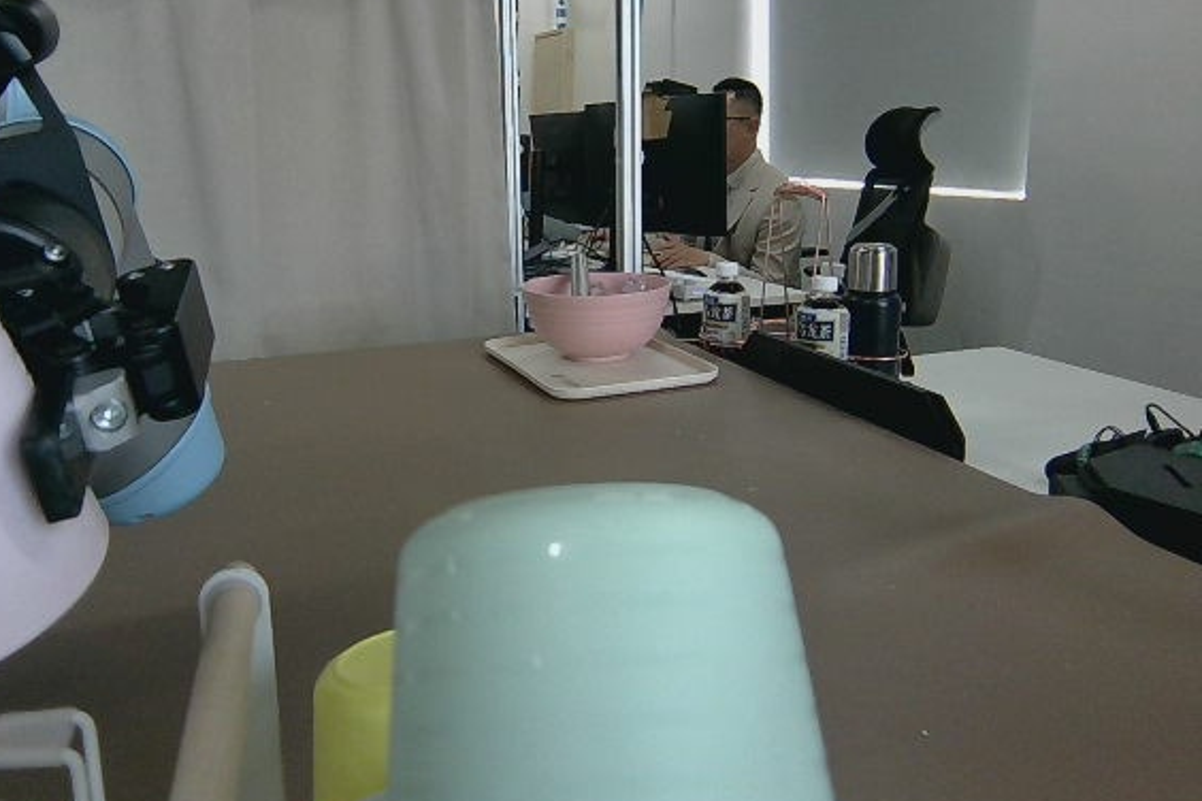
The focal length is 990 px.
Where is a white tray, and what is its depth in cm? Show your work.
Position in the image: (659, 365)
Endpoints: (507, 365), (716, 372)
Apparent span = √((716 - 507)² + (372 - 365)²) = 209 px
Real span ≈ 25.8 cm
Depth = focal length × real span / apparent span = 990 × 25.8 / 209 = 122.2 cm
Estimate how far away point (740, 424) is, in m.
1.006
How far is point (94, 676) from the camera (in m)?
0.571
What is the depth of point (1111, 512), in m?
0.747
